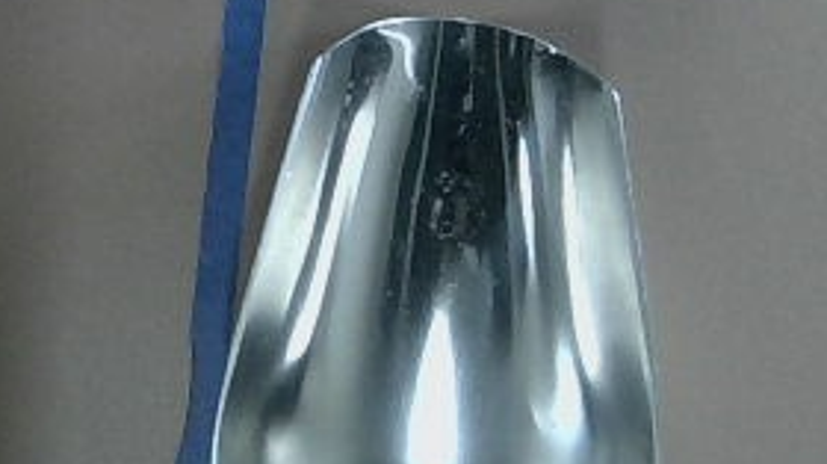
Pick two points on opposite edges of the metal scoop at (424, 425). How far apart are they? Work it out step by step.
Real size ≈ 10.2 cm
Endpoints: (218, 408), (657, 445)
Size in pixels = √((657 - 218)² + (445 - 408)²) = 441 px
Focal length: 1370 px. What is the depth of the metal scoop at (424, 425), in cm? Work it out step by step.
Depth = focal length · real size / size in pixels = 1370 · 10.2 / 441 = 31.7 cm
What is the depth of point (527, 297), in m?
0.315
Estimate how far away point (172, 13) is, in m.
0.329
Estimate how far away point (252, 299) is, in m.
0.319
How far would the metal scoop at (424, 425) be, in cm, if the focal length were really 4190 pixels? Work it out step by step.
Depth = focal length · real size / size in pixels = 4190 · 10.2 / 441 = 96.9 cm
